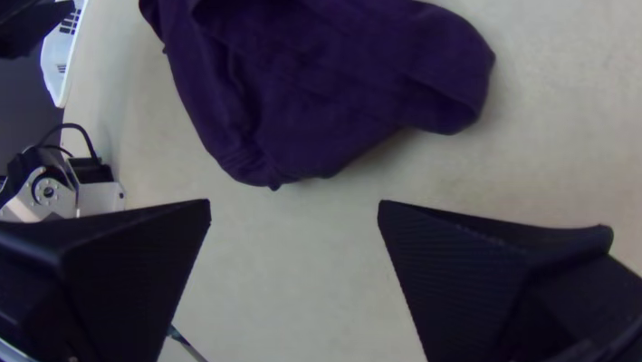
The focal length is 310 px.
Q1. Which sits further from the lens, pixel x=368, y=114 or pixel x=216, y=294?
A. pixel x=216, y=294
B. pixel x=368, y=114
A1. A. pixel x=216, y=294

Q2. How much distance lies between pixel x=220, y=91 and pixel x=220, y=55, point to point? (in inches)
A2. 0.8 inches.

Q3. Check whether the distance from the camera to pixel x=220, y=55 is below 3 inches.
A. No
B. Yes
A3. A. No

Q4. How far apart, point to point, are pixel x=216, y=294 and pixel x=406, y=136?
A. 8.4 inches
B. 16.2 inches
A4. A. 8.4 inches

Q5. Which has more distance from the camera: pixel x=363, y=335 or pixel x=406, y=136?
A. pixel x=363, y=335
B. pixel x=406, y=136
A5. A. pixel x=363, y=335

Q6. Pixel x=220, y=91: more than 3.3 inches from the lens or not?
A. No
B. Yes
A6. B. Yes

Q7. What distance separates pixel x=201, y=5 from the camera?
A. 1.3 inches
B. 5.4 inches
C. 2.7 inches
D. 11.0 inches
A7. B. 5.4 inches

